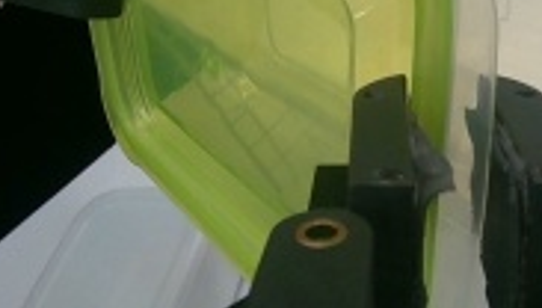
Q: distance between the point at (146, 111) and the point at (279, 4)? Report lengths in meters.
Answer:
~0.073 meters.
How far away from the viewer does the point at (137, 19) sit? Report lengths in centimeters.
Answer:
~21.1 centimeters.
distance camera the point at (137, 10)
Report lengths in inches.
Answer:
~8.2 inches.
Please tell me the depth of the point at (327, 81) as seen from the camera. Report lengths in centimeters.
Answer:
~16.7 centimeters.
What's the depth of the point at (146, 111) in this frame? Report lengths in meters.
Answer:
~0.225 meters.
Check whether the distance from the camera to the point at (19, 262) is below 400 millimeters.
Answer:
No.
